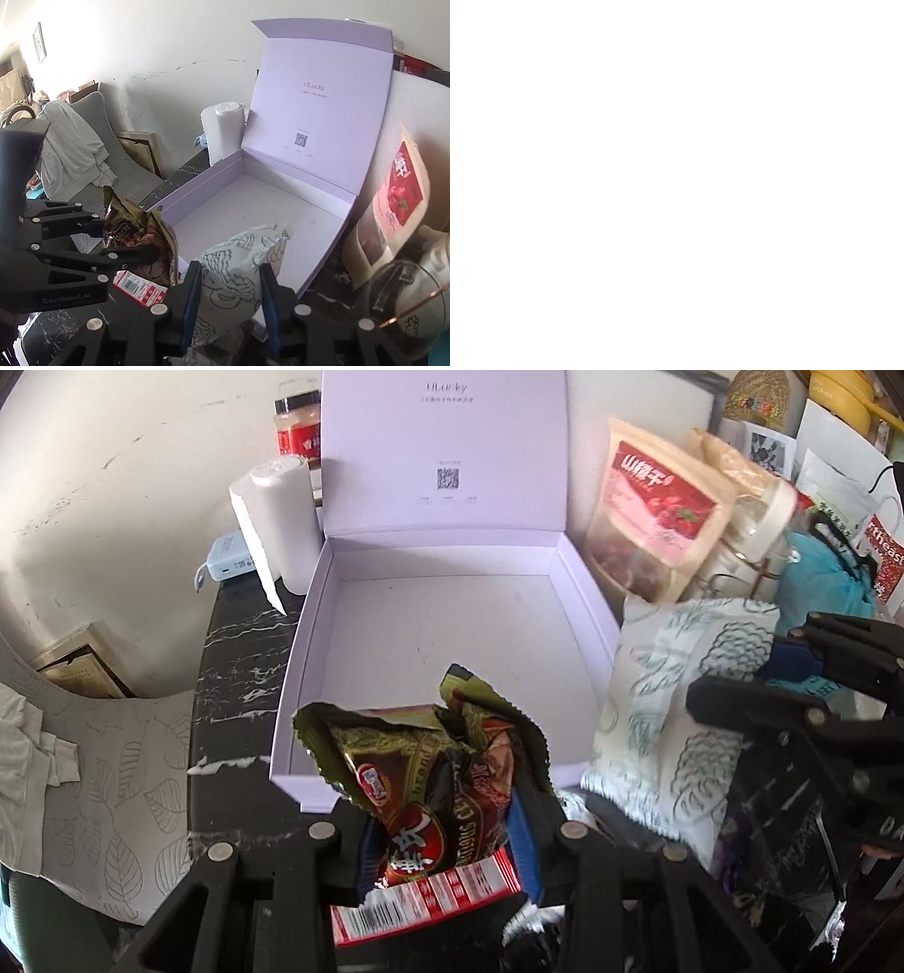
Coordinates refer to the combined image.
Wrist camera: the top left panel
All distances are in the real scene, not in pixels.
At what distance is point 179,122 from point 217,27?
15.73 inches

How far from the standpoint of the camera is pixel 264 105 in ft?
1.188

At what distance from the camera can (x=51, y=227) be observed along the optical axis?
0.466 feet

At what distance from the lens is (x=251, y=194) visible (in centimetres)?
38.1

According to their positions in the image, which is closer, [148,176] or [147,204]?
[147,204]

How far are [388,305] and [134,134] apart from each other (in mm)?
1118

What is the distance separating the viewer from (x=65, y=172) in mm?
721

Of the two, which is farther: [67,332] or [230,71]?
[230,71]

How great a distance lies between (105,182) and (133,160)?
0.254 m

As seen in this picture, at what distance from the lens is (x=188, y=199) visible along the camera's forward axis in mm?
350

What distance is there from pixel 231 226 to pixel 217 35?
1.743 feet

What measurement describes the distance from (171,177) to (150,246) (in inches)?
12.10

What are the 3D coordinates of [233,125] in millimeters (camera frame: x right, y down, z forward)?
(16, -106, 394)

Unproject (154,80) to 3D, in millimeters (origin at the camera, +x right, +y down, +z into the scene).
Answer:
(-272, -404, 747)

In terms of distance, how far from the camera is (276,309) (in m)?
0.071

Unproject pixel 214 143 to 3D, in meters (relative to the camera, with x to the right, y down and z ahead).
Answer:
(-0.020, -0.077, 0.420)

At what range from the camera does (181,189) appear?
0.334 metres

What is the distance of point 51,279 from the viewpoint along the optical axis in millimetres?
91

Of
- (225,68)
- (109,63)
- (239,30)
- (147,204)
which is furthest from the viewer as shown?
(109,63)

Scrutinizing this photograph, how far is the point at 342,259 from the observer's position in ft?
0.836

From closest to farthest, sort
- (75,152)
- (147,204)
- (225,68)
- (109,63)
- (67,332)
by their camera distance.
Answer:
(67,332) < (147,204) < (225,68) < (75,152) < (109,63)

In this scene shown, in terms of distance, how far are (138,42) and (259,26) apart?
1.961 feet

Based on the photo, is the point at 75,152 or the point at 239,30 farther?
the point at 75,152
